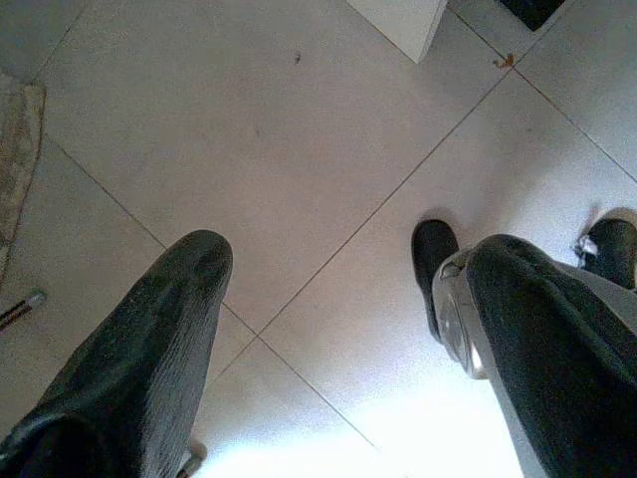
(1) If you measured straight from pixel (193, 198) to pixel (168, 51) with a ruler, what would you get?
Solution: I get 24 cm.
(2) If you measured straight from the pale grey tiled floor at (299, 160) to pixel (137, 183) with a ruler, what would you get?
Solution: I get 28 cm.
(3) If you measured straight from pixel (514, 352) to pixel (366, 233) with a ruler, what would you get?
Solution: I get 55 cm.
